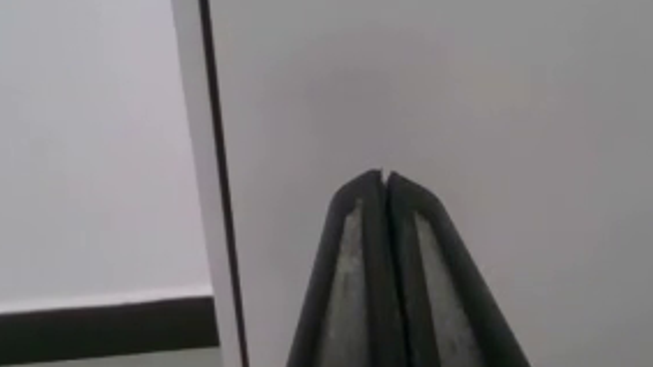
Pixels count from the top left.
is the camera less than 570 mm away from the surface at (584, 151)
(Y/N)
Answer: Y
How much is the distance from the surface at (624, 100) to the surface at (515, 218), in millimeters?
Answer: 63 mm
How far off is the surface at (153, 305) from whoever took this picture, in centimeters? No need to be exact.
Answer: 68 cm
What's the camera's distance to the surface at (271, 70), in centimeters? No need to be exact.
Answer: 25 cm
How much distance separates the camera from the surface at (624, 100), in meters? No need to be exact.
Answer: 0.29 m
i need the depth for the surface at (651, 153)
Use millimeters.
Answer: 306 mm
